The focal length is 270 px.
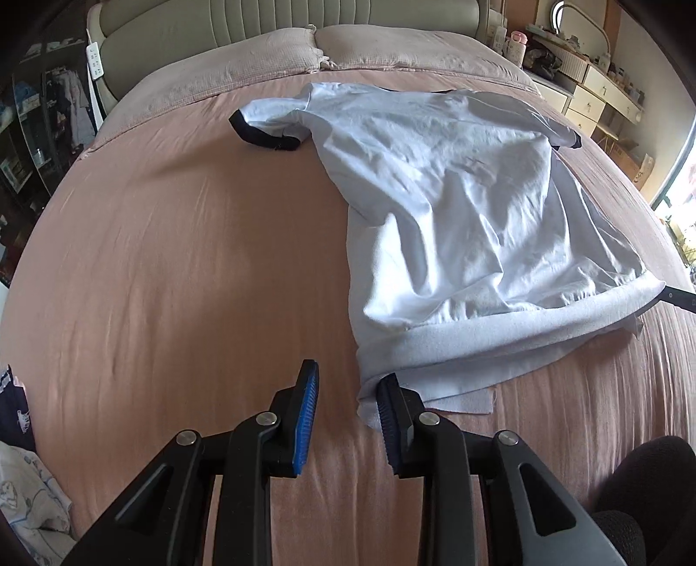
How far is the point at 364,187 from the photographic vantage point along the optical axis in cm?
18.6

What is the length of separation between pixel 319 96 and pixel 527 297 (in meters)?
0.334

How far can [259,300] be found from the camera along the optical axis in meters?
0.180

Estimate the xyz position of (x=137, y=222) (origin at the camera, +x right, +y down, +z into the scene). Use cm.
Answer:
(-23.8, -8.4, 23.2)

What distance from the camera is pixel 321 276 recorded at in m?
0.189

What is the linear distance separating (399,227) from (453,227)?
60 millimetres

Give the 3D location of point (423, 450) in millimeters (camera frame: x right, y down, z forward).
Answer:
(23, 46, 67)

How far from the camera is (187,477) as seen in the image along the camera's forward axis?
4.9 cm

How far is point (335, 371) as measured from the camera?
0.156 metres

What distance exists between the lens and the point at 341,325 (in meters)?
0.170

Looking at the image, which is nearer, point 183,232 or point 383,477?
point 383,477

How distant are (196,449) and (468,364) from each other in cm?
14.2

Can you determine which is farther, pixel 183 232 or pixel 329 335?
pixel 183 232

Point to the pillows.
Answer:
(270, 47)

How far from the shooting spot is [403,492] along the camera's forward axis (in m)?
0.120

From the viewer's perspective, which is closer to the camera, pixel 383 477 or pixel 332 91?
pixel 383 477

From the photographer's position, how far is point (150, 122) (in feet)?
1.312

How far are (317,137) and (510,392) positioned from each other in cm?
26.7
